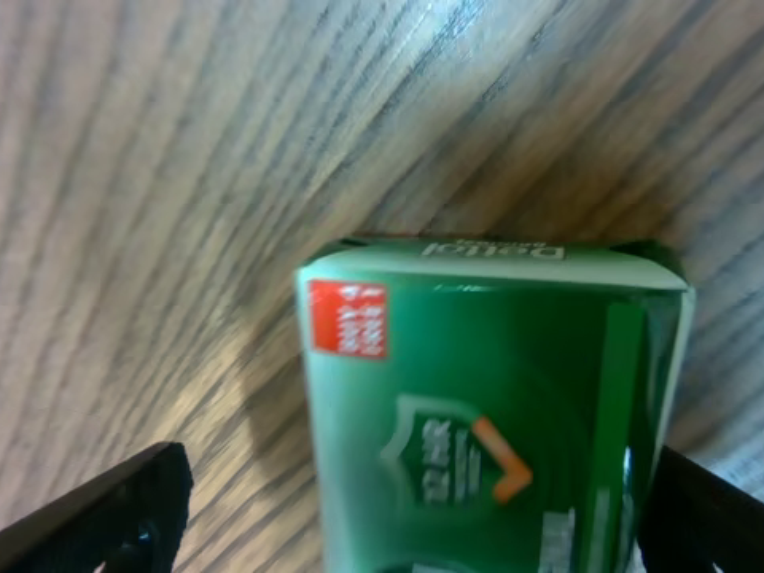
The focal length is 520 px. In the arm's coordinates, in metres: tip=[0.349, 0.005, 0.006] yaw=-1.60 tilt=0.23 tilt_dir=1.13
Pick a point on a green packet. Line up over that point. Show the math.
Green packet: pixel (492, 357)
Going straight down, the gripper lands at: (400, 474)
Offset right in the image ≈ 0.016 m
Offset up in the image ≈ 0.032 m
Image right, in the arm's axes = (cos(yaw), sin(yaw)) = (cos(-1.60), sin(-1.60)) = (-0.029, -1.000)
Image up, in the arm's axes = (-sin(yaw), cos(yaw)) = (1.000, -0.029)
Move = offset right · image right + offset up · image up = 0.016 · (-0.029, -1.000) + 0.032 · (1.000, -0.029) = (0.032, -0.017) m
Target = tip + move = (0.349, 0.005) + (0.032, -0.017) = (0.381, -0.012) m
Length of the move = √(0.032² + (-0.017)²) = 0.036 m
Already lined up (within 0.02 m)? 0.036 ≥ 0.02, so no
